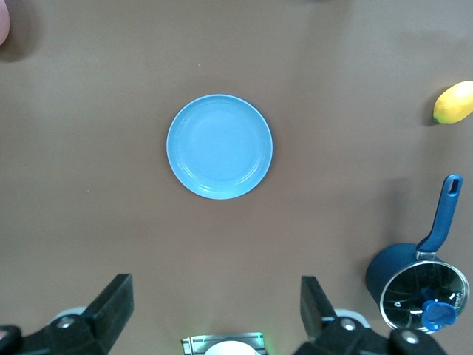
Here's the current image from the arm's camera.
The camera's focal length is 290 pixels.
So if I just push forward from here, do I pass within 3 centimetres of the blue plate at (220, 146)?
No
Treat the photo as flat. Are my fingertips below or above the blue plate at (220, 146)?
Below
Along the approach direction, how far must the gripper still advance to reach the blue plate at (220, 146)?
40 centimetres
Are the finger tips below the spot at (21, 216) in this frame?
Yes
